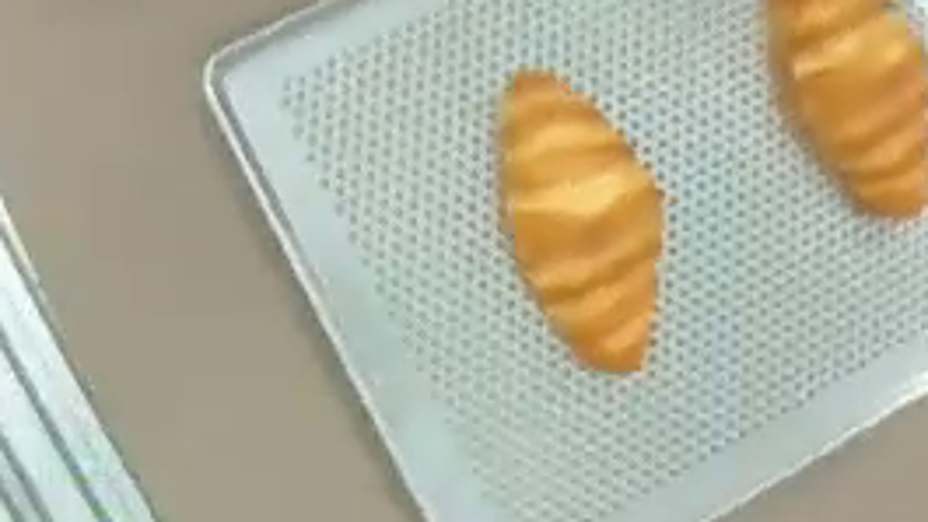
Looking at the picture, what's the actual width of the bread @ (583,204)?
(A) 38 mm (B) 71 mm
B

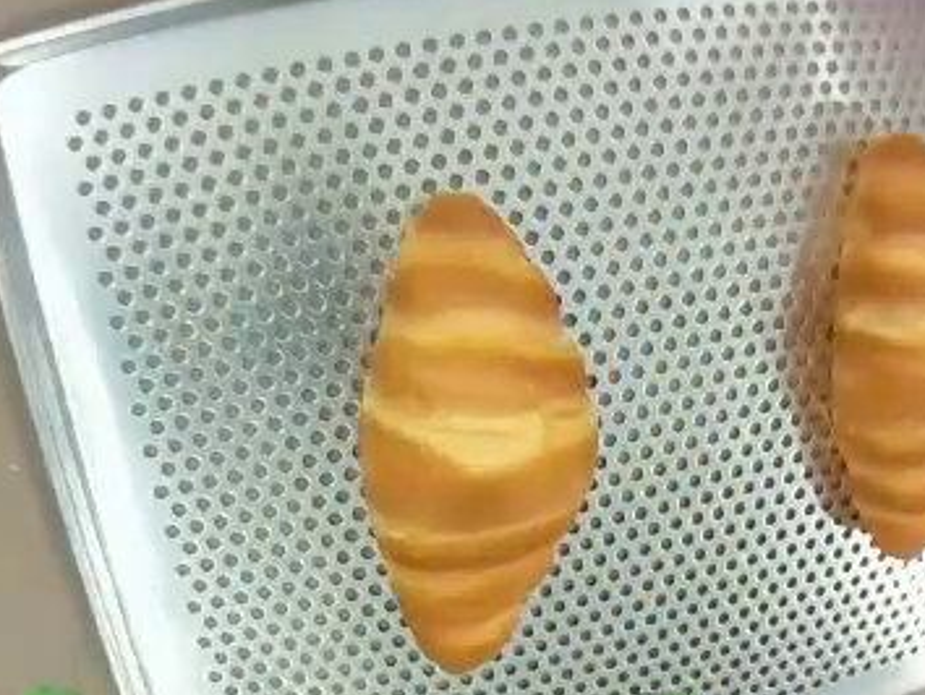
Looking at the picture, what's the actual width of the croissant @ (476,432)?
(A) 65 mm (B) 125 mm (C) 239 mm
A

